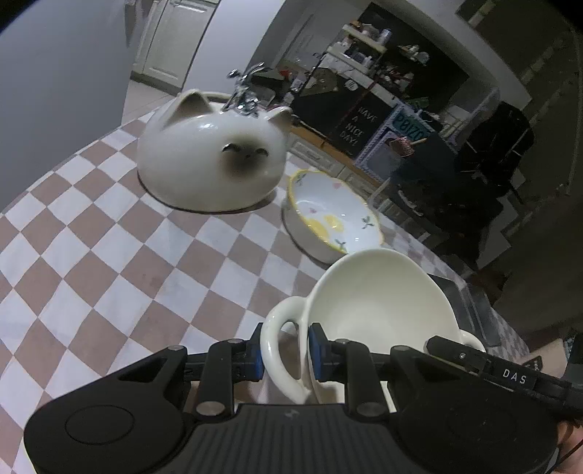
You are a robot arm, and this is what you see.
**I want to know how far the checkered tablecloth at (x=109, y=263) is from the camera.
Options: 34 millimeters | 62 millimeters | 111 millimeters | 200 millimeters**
200 millimeters

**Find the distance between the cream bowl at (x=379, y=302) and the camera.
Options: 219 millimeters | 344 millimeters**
219 millimeters

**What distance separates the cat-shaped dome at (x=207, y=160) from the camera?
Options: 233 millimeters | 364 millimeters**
233 millimeters

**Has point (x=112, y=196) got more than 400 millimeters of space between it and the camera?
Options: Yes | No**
No

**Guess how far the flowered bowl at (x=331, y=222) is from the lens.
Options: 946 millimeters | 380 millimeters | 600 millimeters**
380 millimeters

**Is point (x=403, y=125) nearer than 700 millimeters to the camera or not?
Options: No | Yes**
No

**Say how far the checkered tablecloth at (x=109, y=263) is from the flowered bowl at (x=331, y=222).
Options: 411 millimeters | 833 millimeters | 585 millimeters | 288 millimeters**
288 millimeters

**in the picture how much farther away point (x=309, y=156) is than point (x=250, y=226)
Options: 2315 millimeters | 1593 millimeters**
1593 millimeters

